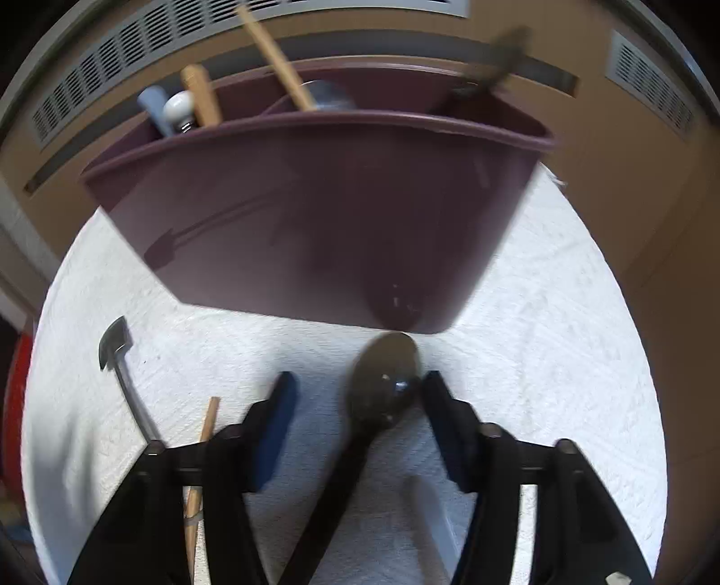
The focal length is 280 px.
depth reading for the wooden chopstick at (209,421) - 11.3 cm.
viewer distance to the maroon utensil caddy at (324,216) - 7.8 cm.
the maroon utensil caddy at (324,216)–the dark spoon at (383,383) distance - 7.3 cm.
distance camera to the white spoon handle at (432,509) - 9.2 cm.
